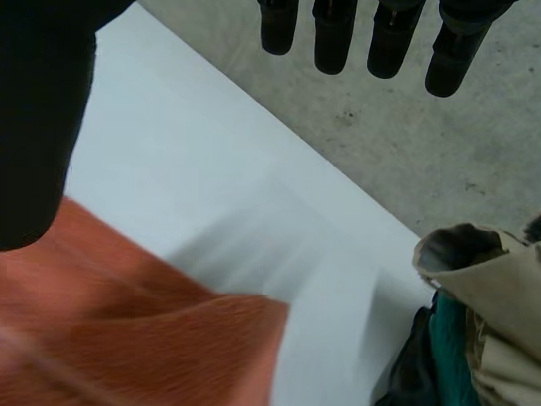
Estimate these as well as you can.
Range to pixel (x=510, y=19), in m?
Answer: Around 0.495 m.
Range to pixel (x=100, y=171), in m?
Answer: Around 0.317 m.
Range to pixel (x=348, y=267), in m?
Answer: Around 0.421 m.
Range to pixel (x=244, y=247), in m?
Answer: Around 0.350 m.
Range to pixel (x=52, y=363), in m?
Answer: Around 0.188 m.
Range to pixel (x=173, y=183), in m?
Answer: Around 0.359 m.
